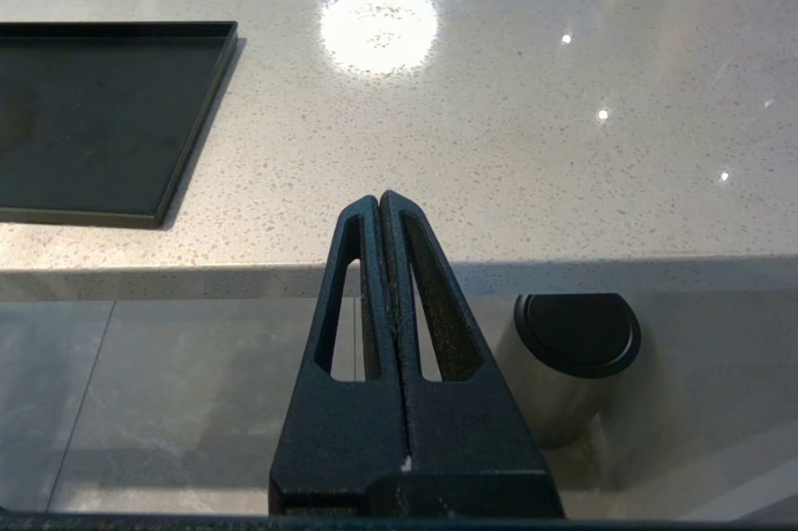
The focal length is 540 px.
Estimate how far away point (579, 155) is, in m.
0.37
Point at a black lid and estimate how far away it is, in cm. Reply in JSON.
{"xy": [577, 328], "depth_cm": 81.2}
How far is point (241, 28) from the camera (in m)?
0.49
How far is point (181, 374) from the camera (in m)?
1.09
